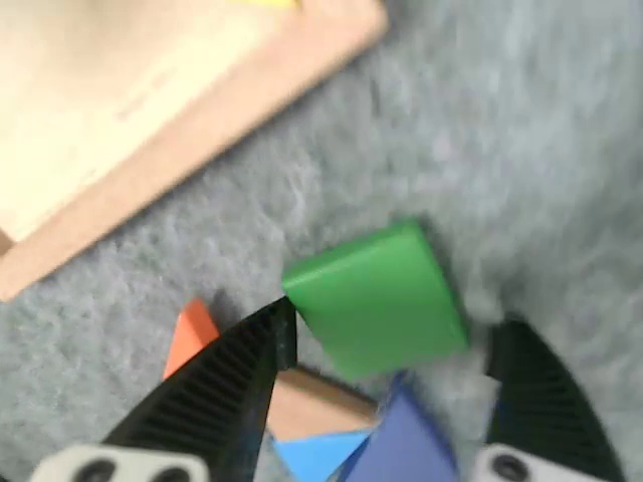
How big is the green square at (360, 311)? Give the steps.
True size: about 3.6 cm
Opposite edges: (310, 330), (445, 281)
Size in pixels = sqrt((445 - 310)^2 + (330 - 281)^2) = 144 px
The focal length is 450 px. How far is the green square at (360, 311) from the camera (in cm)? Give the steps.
Distance from the camera = focal length * true size / size in pixels = 450 * 3.6 / 144 = 11.2 cm
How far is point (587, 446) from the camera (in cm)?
7.9
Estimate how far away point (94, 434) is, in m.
0.167
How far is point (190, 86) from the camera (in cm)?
9.3
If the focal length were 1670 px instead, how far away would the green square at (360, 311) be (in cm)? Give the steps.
Distance from the camera = focal length * true size / size in pixels = 1670 * 3.6 / 144 = 41.8 cm
